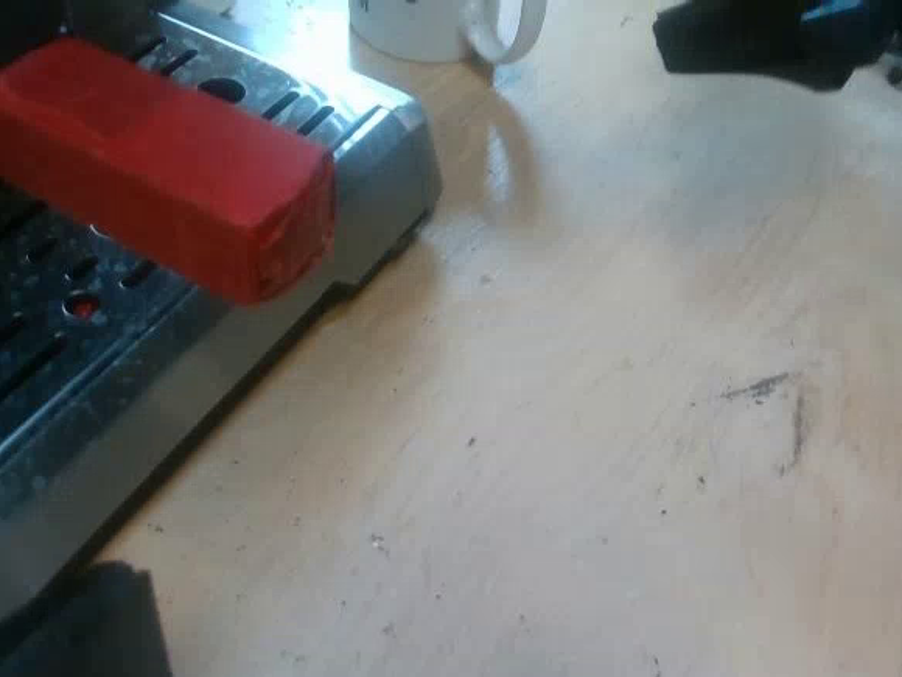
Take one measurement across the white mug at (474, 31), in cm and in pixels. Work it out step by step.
Actual span: about 9.7 cm
Endpoints: (356, 31), (538, 31)
Apparent span = 538 - 356 = 182 px
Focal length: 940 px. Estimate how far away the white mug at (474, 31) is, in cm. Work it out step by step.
Distance from the camera = focal length * actual span / apparent span = 940 * 9.7 / 182 = 50.1 cm
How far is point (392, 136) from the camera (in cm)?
36.2
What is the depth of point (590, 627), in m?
0.301
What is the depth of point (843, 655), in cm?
30.6
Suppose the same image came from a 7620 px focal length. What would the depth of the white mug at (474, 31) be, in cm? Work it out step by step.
Distance from the camera = focal length * actual span / apparent span = 7620 * 9.7 / 182 = 406.1 cm
